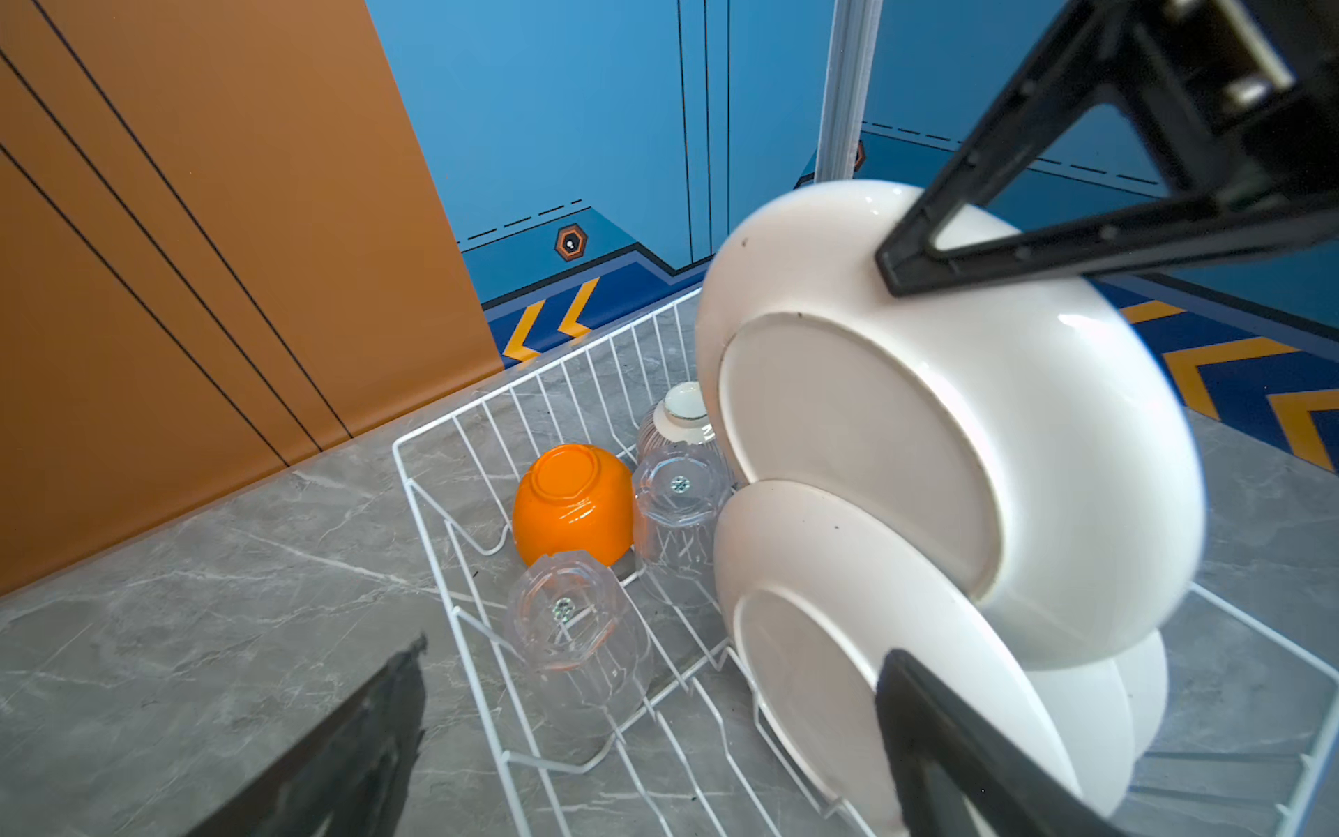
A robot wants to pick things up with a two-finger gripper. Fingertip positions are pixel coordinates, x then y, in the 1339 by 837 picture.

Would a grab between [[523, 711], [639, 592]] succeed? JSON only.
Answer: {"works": true}

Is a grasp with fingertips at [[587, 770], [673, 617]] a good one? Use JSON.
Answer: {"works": false, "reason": "misses"}

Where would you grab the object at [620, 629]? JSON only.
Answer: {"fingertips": [[510, 692], [646, 601]]}

